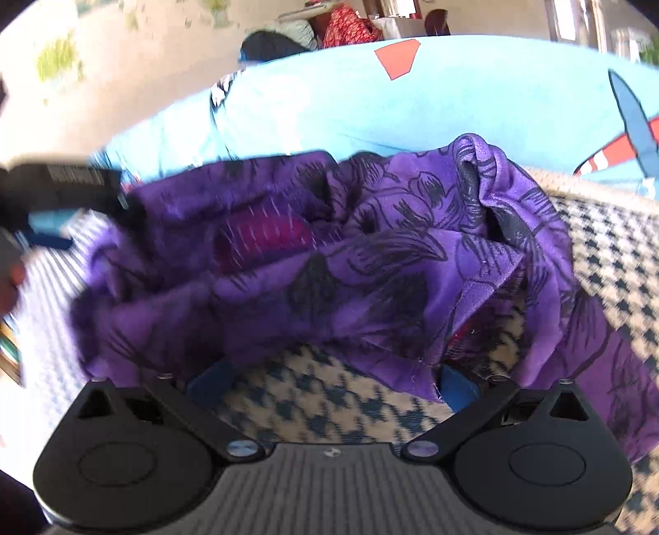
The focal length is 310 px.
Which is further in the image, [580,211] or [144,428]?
[580,211]

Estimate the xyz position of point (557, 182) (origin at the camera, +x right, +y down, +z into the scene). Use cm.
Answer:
(23.7, -10.9, 24.5)

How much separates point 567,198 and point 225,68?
2313mm

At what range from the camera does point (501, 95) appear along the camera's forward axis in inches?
9.95

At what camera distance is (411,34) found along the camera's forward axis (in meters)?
1.588

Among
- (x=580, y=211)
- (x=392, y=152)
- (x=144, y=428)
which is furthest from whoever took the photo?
(x=392, y=152)

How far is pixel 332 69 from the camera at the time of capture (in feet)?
1.115

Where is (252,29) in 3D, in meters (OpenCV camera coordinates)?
(-0.556, -1.805, 1.541)

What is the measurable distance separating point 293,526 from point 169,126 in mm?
754

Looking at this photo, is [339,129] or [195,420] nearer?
[195,420]

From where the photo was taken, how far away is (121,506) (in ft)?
0.104

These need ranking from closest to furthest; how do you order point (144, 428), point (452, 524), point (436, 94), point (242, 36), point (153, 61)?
1. point (452, 524)
2. point (144, 428)
3. point (436, 94)
4. point (153, 61)
5. point (242, 36)

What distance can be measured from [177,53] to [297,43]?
81.7cm

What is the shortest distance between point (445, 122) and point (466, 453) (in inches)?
13.97

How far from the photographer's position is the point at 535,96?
23.1cm

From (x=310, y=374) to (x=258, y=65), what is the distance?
1.652ft

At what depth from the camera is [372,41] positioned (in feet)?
4.362

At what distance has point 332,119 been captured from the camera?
1.238 feet

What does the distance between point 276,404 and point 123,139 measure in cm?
94.6

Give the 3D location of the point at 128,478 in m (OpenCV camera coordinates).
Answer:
(-0.037, 0.035, 0.039)

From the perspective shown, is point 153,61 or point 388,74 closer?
point 388,74

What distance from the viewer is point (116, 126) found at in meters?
1.324

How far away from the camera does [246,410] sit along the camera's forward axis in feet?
0.590
